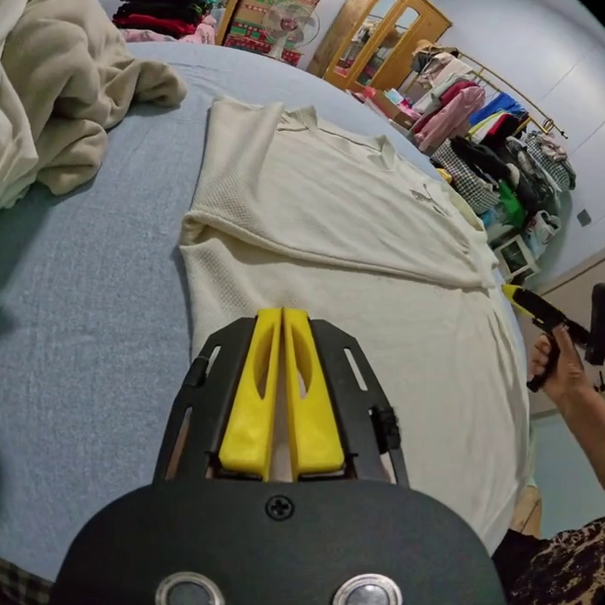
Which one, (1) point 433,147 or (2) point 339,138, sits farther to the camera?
(1) point 433,147

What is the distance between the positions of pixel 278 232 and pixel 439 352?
0.224 meters

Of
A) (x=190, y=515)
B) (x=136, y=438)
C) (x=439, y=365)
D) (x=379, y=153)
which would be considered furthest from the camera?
(x=379, y=153)

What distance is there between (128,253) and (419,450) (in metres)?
0.303

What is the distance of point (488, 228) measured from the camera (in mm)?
1476

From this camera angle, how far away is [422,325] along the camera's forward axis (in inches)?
10.55

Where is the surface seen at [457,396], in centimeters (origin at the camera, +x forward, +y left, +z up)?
(25.3, -19.0, -10.9)

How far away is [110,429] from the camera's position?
0.104m

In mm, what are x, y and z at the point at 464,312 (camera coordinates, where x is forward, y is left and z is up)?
(331, -246, -11)

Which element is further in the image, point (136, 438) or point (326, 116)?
point (326, 116)

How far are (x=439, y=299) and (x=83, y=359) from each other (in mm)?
376

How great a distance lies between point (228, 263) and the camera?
0.577ft

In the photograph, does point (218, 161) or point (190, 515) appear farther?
point (218, 161)

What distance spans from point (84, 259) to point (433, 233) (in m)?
0.461

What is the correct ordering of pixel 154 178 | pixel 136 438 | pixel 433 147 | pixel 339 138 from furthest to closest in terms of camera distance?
1. pixel 433 147
2. pixel 339 138
3. pixel 154 178
4. pixel 136 438

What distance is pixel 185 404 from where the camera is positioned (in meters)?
0.071

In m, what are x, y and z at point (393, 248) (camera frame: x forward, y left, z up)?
(0.296, -0.115, 0.068)

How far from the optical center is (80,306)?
4.80 inches

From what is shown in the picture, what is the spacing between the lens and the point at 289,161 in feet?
0.918

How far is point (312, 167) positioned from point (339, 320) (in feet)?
0.689

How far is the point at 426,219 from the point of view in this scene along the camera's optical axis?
0.394 meters

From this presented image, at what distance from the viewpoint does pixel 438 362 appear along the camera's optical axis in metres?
0.257

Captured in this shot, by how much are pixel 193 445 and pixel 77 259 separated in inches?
6.61
